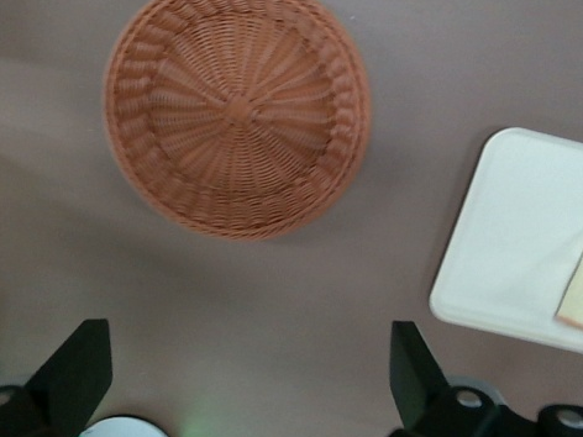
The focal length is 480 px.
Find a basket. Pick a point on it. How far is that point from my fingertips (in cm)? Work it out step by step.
Where the fingertips would meet: at (254, 327), depth ≈ 16.3 cm
Basket: at (239, 112), depth ≈ 56.3 cm
Ahead = object depth - fingertip depth = 56.3 - 16.3 = 40.0 cm
Right of the fingertips ≈ -4.8 cm
Down from the fingertips ≈ -12.4 cm
Distance = √(ahead² + right² + down²) = √(40.0² + (-4.8)² + (-12.4)²) = 42.2 cm
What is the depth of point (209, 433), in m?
0.711
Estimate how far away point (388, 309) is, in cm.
64.0
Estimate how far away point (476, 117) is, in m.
0.566
